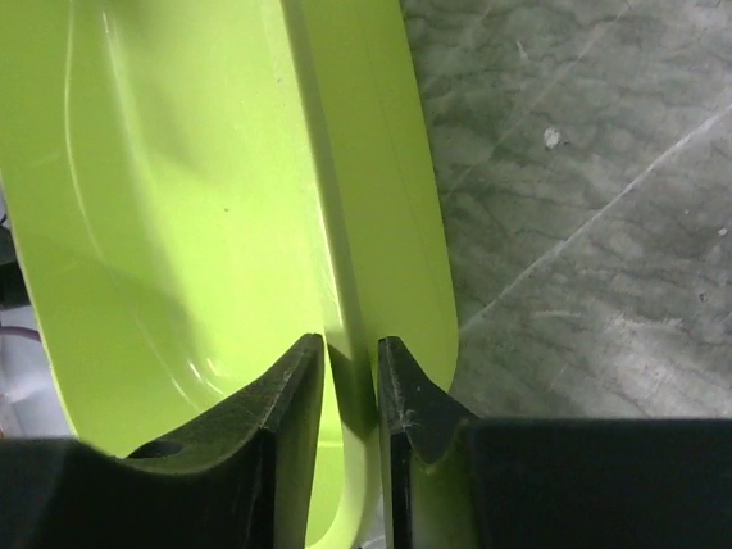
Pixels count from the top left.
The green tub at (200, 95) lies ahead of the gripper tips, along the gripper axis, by 18.3 centimeters.
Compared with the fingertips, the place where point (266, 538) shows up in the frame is lower.
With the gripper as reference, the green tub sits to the left.
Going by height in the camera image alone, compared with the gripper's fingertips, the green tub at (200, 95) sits higher.
